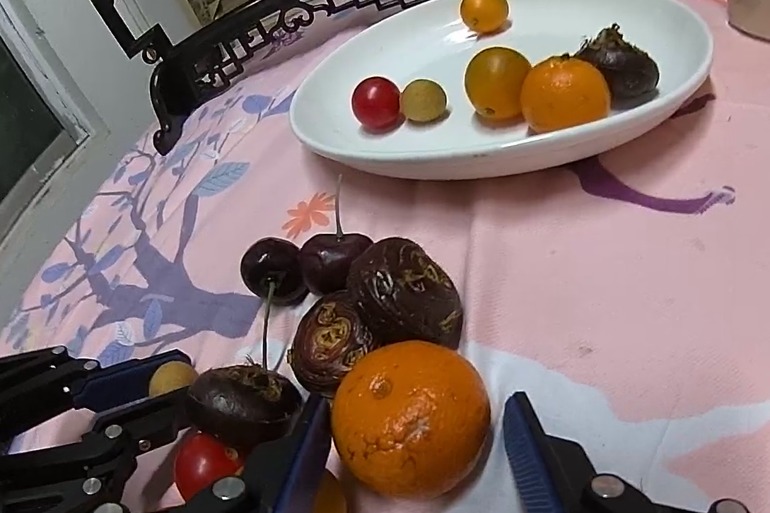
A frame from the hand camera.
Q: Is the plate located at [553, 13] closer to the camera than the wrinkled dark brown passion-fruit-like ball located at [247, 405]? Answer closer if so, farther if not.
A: farther
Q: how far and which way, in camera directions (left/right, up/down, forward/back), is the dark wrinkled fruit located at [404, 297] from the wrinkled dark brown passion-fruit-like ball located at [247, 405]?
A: 4.9 cm to the right, 3.4 cm up and 0.5 cm forward
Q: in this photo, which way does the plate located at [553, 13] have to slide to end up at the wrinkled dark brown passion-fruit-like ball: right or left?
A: left
